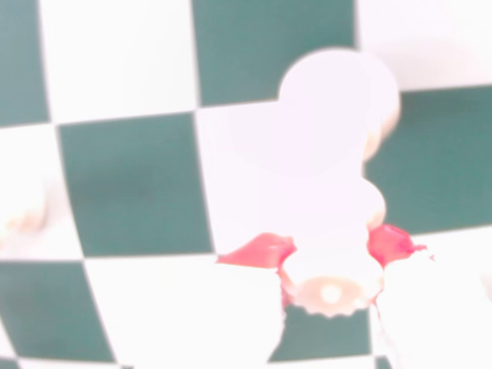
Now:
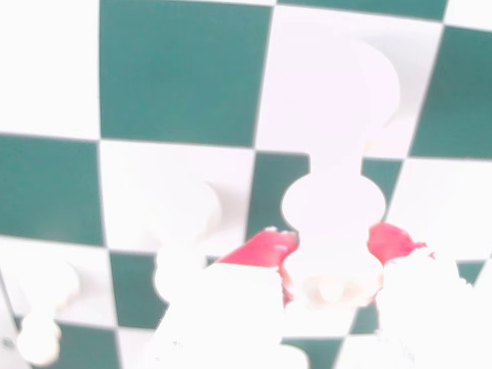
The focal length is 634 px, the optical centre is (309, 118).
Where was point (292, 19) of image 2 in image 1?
out of view
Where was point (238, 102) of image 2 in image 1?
[29, 76]
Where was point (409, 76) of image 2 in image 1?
[164, 14]
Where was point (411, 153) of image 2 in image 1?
[201, 104]
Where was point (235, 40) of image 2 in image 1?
[14, 17]
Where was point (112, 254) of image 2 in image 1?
out of view
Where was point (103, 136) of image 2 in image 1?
out of view
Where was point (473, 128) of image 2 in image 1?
[258, 60]
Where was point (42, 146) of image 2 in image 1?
out of view
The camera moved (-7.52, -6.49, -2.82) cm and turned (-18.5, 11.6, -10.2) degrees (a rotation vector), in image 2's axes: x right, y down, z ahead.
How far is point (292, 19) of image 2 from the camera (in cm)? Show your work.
Same point in image 1: out of view, so can't triangulate
Depth ≈ 13.5 cm
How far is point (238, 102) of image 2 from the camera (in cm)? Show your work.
Same point in image 1: (29, 76)
Lens distortion: too large to triangulate
Depth ≈ 14.5 cm
